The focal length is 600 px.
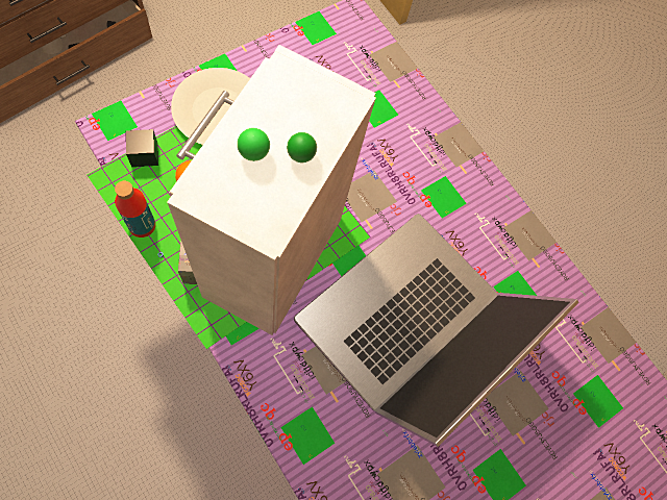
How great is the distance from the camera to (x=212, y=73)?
133.6cm

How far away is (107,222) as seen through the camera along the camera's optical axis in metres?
2.036

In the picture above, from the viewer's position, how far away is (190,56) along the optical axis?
90.56 inches

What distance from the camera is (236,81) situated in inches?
52.71

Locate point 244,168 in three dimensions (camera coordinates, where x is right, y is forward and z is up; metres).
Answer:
(-0.117, 0.792, 0.107)

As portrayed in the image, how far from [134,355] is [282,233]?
51.48 inches

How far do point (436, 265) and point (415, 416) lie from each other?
0.338 metres

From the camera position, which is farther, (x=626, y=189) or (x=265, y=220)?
(x=626, y=189)

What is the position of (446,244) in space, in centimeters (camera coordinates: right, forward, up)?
(23.5, 125.5, 1.2)

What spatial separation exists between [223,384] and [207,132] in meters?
0.904

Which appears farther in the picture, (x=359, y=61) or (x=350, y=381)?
(x=359, y=61)

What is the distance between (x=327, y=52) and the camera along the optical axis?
1.408m

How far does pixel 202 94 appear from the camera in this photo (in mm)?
1328

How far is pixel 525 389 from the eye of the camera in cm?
117.7

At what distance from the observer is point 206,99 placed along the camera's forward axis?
4.344ft

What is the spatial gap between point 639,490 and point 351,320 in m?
0.625

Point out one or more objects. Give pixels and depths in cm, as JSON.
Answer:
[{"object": "cube", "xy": [142, 148], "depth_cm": 121.1}, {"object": "bottle", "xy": [133, 209], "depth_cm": 109.1}, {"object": "ball", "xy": [253, 144], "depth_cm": 76.0}]

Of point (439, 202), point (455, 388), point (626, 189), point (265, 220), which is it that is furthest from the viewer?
point (626, 189)
